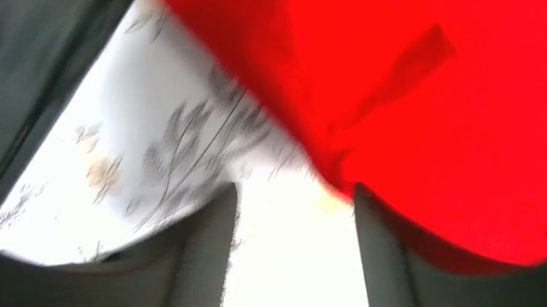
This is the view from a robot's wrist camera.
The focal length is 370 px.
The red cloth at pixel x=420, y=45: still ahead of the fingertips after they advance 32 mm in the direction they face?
Yes
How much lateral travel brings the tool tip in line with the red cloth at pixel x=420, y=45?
5.3 cm to the right
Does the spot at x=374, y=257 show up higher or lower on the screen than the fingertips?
Lower
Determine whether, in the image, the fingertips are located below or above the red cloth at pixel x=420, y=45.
Below
